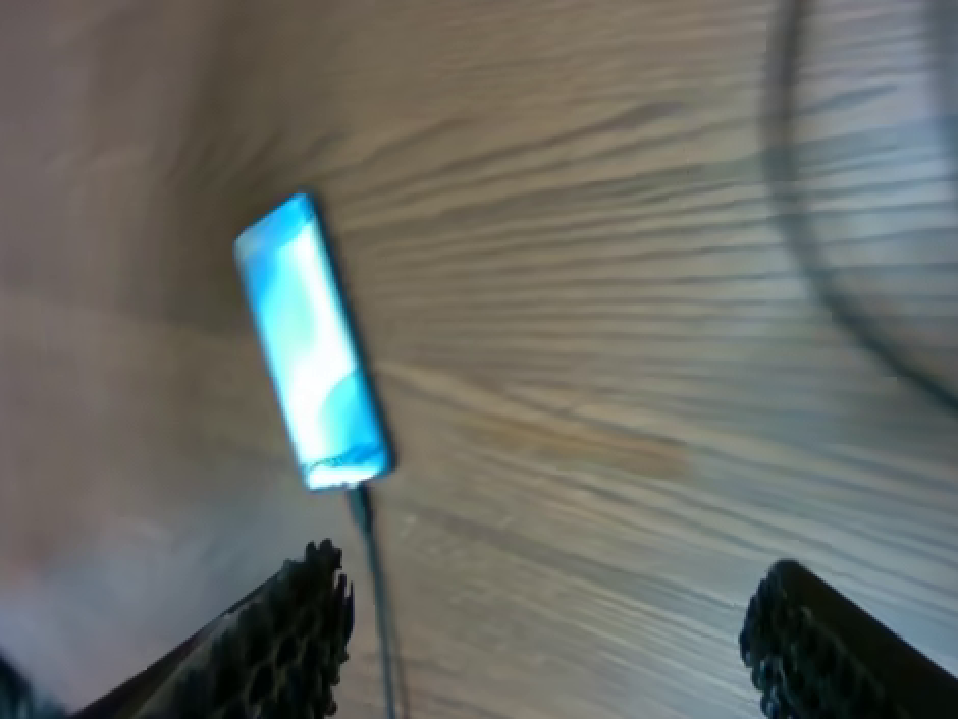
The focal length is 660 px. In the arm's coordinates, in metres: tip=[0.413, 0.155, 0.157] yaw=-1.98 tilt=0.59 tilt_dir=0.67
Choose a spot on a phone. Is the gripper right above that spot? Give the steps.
Phone: at (282, 259)
Going straight down, the gripper lands at: (805, 383)
Gap right in the image ≈ -0.283 m
Gap up in the image ≈ 0.040 m
Image right, in the arm's axes = (cos(yaw), sin(yaw)) = (cos(-1.98), sin(-1.98)) = (-0.398, -0.917)
Image up, in the arm's axes = (-sin(yaw), cos(yaw)) = (0.917, -0.398)
Move = gap right × image right + gap up × image up = -0.283 × (-0.398, -0.917) + 0.040 × (0.917, -0.398) = (0.149, 0.244) m
Target = tip + move = (0.413, 0.155) + (0.149, 0.244) = (0.562, 0.399) m
Length of the move = √(0.149² + 0.244²) = 0.286 m
Lined up (within 0.02 m)? 0.286 ≥ 0.02, so no
